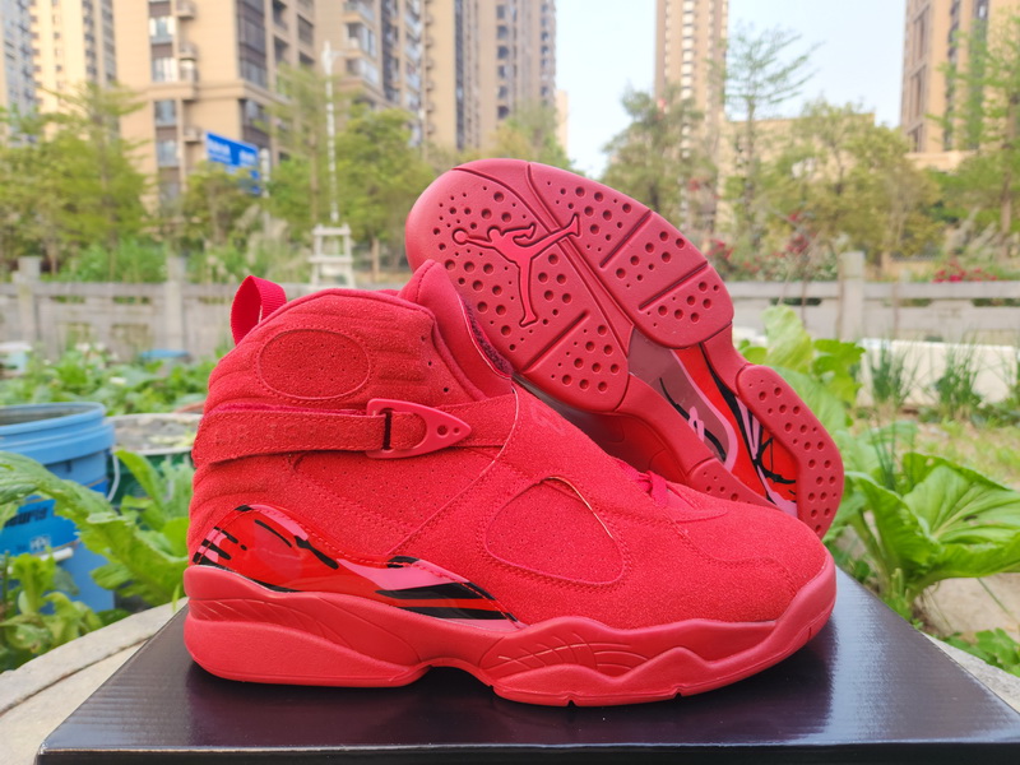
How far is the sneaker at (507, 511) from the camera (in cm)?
30.5
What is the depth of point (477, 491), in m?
0.25
